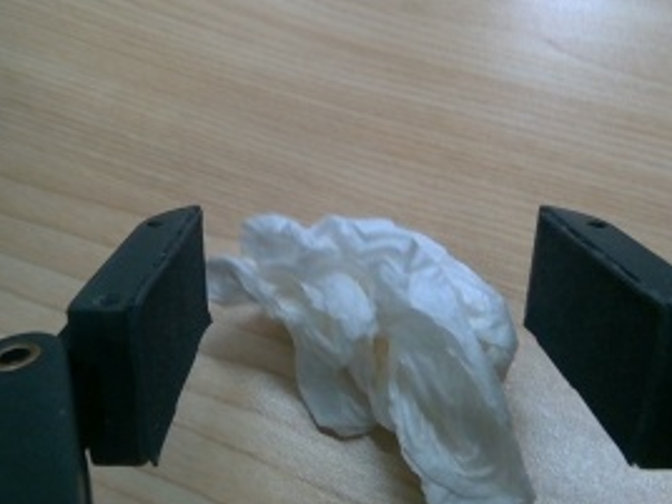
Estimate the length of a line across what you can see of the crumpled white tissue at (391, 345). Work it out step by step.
Physical size ≈ 6.2 cm
Opposite edges: (243, 230), (518, 444)
Size in the image = √((518 − 243)² + (444 − 230)²) = 348 px
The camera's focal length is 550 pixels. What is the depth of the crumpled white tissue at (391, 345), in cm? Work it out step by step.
Depth = focal length × physical size ÷ size in the image = 550 × 6.2 ÷ 348 = 9.8 cm
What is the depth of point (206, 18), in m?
0.191
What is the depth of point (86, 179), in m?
0.154
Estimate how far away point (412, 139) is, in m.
0.157
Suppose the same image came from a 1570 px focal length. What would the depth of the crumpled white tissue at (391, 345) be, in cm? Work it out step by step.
Depth = focal length × physical size ÷ size in the image = 1570 × 6.2 ÷ 348 = 28.0 cm
